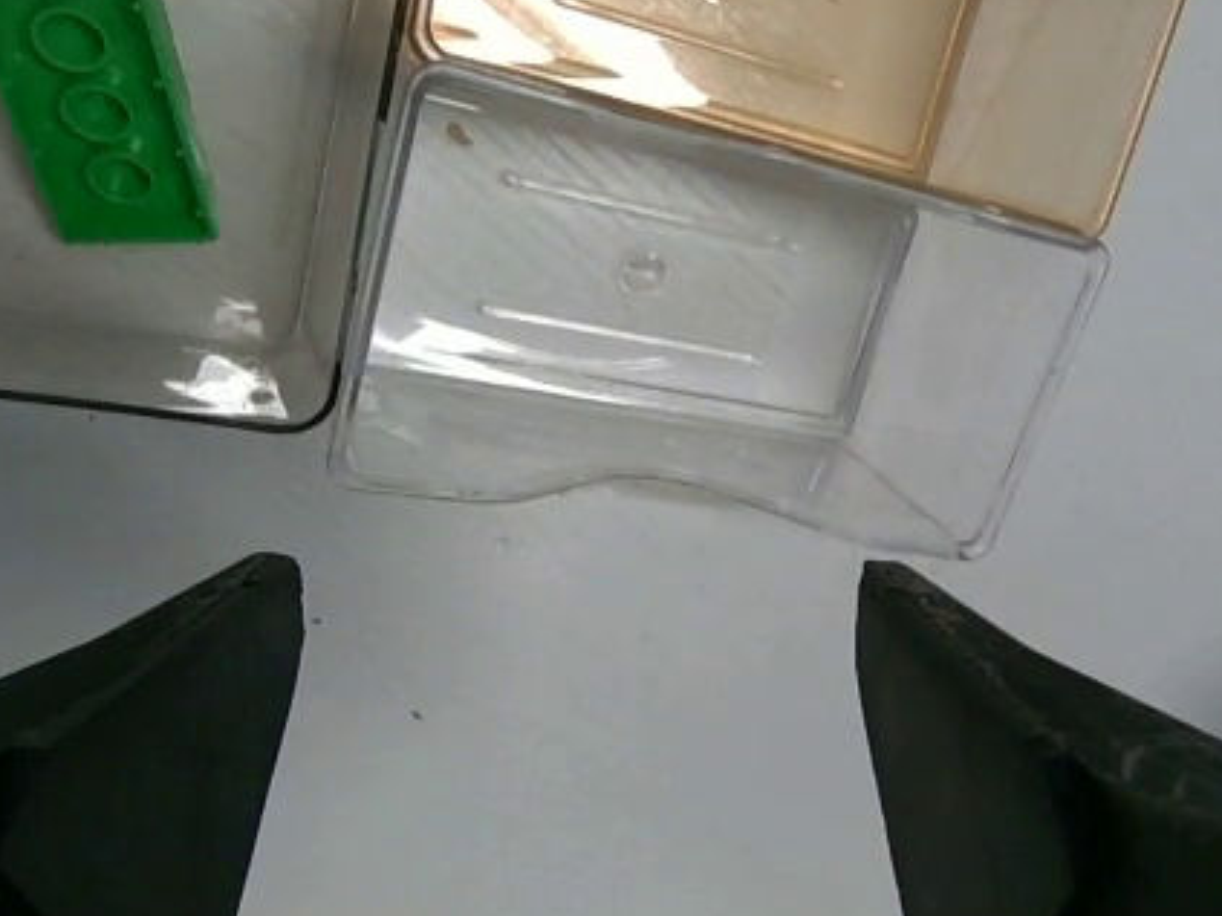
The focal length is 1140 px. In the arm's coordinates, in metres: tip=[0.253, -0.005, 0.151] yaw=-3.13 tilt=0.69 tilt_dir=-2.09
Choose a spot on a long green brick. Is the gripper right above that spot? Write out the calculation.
Long green brick: pixel (82, 96)
Where the gripper would land: (368, 365)
Offset right in the picture ≈ -0.055 m
Offset up in the picture ≈ 0.062 m
Picture right, in the arm's axes = (cos(yaw), sin(yaw)) = (cos(-3.13), sin(-3.13)) = (-1.000, -0.012)
Picture up, in the arm's axes = (-sin(yaw), cos(yaw)) = (0.012, -1.000)
Move = offset right × picture right + offset up × picture up = -0.055 × (-1.000, -0.012) + 0.062 × (0.012, -1.000) = (0.056, -0.061) m
Goal = tip + move = (0.253, -0.005) + (0.056, -0.061) = (0.309, -0.066) m
Distance to move = √(0.056² + (-0.061)²) = 0.083 m
Lined up (within 0.02 m)? 0.083 ≥ 0.02, so no
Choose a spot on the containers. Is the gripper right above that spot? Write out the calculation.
Containers: pixel (1027, 99)
Where the gripper would land: (368, 365)
Offset right in the picture ≈ 0.159 m
Offset up in the picture ≈ 0.061 m
Picture right, in the arm's axes = (cos(yaw), sin(yaw)) = (cos(-3.13), sin(-3.13)) = (-1.000, -0.012)
Picture up, in the arm's axes = (-sin(yaw), cos(yaw)) = (0.012, -1.000)
Move = offset right × picture right + offset up × picture up = 0.159 × (-1.000, -0.012) + 0.061 × (0.012, -1.000) = (-0.158, -0.063) m
Goal = tip + move = (0.253, -0.005) + (-0.158, -0.063) = (0.095, -0.068) m
Distance to move = √((-0.158)² + (-0.063)²) = 0.170 m
Lined up (within 0.02 m)? 0.170 ≥ 0.02, so no
